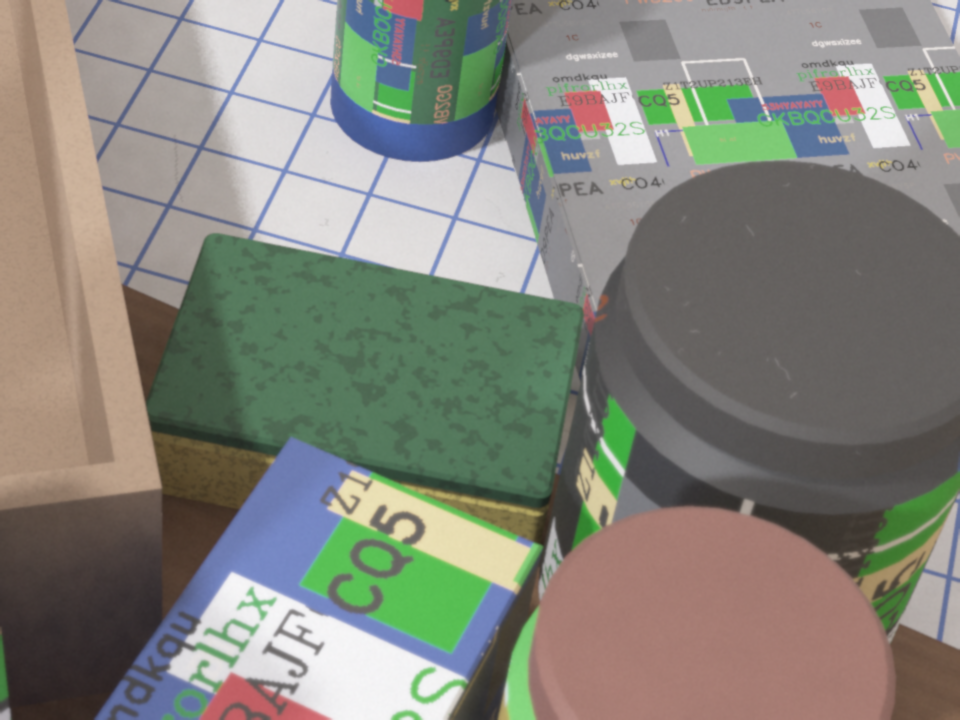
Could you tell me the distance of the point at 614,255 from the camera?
562mm

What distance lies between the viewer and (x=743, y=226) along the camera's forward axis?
1.460 feet

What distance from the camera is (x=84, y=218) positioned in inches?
19.05

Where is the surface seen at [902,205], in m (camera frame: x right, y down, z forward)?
(0.091, -0.033, 0.455)

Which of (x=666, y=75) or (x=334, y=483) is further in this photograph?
(x=666, y=75)

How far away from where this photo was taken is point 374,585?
16.96 inches

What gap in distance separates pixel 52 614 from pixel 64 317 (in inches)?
4.58

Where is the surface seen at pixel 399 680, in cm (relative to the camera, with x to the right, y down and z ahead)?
(-1.6, 6.3, 41.6)

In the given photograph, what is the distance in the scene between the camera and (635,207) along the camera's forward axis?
1.887ft

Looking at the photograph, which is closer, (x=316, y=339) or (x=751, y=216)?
(x=751, y=216)

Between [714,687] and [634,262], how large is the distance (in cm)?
10.1

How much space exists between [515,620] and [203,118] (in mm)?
231

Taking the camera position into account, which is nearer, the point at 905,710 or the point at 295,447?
the point at 295,447

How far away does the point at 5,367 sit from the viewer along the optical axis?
54.5 cm

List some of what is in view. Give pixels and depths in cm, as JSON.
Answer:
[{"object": "sponge", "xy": [363, 380], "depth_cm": 51.9}]

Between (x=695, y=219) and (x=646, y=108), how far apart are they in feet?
0.535

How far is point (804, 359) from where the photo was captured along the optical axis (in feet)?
1.384

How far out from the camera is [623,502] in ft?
1.469
